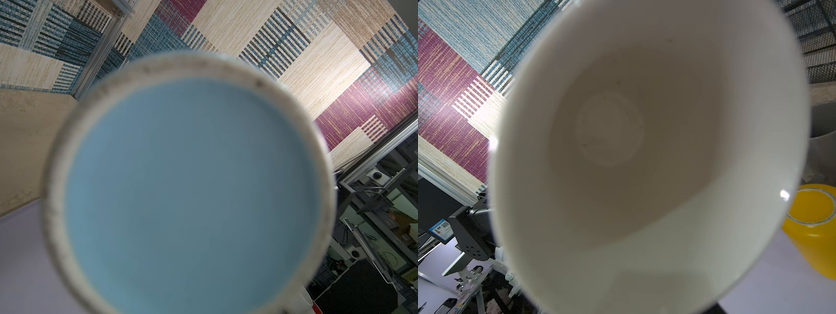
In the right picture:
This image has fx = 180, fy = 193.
Query: Between the yellow mug at [834, 238] and point [819, 36], how far is it? Tell me briefly.
Result: Point [819, 36] and the yellow mug at [834, 238] are 494 mm apart.
Query: Between point [590, 243] and point [450, 208], how far is it? Tell me briefly.
Result: Point [450, 208] and point [590, 243] are 869 mm apart.
Query: Between point [809, 250] and point [825, 109], how far is it? Tell me briefly.
Result: Point [825, 109] and point [809, 250] are 216 mm apart.
Query: Between point [464, 244] and point [470, 121], how far is it? Tell me briefly.
Result: Point [470, 121] and point [464, 244] are 435 mm apart.
Query: Along the viewing direction, how far away is point [590, 243]? Tell me briefly.
Result: The depth of point [590, 243] is 85 mm.
Query: Which is farther from the spot the photo was taken from, the yellow mug at [834, 238] or point [825, 109]? Answer in a sentence.
Result: Of the two, the yellow mug at [834, 238] and point [825, 109], the farther is point [825, 109].
Query: What's the camera's distance to point [450, 208]? Tell me briefly.
Result: Point [450, 208] lies at roughly 674 mm from the camera.
